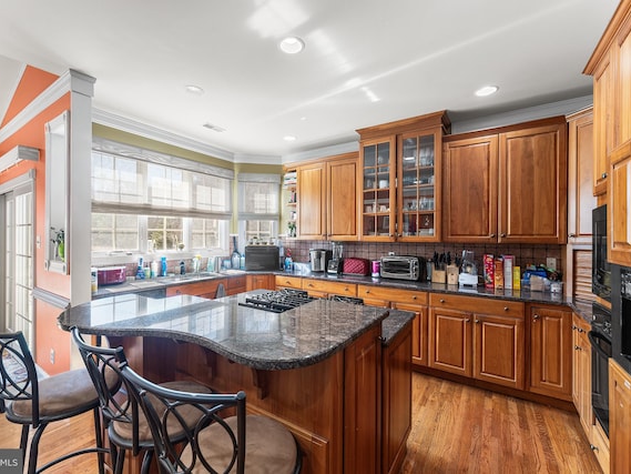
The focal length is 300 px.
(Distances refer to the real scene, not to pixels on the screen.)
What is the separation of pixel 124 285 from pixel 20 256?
1.57 meters

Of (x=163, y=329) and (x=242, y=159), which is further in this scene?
(x=242, y=159)

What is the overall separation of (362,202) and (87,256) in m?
2.92

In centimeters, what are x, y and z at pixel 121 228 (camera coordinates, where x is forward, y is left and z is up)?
(346, 232, 11)

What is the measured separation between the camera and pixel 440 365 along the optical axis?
3.02m

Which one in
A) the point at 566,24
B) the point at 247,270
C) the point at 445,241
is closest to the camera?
the point at 566,24

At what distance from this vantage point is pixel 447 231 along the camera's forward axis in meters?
3.30

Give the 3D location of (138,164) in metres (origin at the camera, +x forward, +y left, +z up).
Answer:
(3.53, 2.16, 0.87)

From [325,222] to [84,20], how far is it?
120 inches

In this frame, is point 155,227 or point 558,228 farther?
point 155,227

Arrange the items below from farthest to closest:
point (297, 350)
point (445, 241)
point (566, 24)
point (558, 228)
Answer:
1. point (445, 241)
2. point (558, 228)
3. point (566, 24)
4. point (297, 350)

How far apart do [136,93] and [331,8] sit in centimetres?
206

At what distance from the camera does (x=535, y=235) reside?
2899 millimetres

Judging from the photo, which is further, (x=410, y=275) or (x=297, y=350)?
(x=410, y=275)

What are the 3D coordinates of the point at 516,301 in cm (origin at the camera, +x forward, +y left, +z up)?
(268, -172, -56)

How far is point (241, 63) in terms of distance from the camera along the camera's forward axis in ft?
7.45

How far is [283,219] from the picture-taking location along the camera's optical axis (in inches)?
192

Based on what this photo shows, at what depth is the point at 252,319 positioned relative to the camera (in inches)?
56.6

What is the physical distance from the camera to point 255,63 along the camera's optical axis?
227 centimetres

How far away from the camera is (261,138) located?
13.1ft

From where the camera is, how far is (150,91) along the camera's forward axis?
270cm

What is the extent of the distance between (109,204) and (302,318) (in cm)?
300

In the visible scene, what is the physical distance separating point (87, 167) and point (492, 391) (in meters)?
4.12
